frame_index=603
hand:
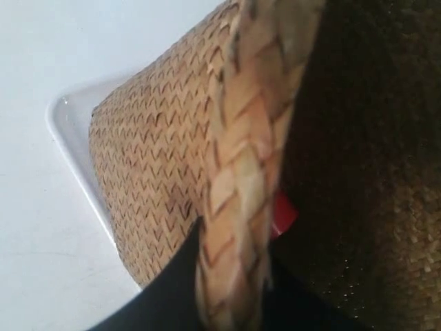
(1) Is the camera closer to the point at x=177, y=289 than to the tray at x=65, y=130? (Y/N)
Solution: Y
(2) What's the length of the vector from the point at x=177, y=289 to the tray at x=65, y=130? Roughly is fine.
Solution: around 276 mm
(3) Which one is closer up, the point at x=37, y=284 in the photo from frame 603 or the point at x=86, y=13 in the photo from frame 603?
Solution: the point at x=37, y=284 in the photo from frame 603
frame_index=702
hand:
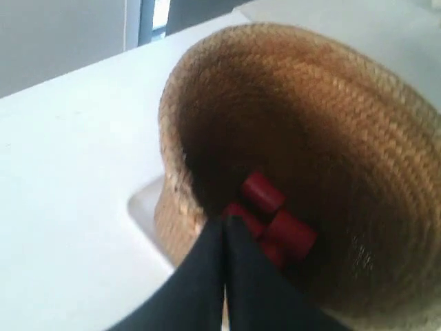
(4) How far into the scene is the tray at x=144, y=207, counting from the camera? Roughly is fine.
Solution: around 433 mm
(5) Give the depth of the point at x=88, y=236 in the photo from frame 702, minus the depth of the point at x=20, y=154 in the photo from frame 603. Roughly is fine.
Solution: 117 mm
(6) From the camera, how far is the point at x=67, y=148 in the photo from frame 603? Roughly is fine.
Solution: around 307 mm
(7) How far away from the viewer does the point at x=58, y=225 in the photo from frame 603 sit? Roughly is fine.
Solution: around 292 mm
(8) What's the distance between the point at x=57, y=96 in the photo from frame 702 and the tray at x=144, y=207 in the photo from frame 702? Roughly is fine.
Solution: around 221 mm
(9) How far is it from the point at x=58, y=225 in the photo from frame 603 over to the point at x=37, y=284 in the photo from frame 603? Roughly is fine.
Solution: around 48 mm
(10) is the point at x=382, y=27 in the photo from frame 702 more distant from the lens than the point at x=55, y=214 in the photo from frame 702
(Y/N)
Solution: Y
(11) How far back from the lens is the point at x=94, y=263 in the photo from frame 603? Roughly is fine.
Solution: around 296 mm
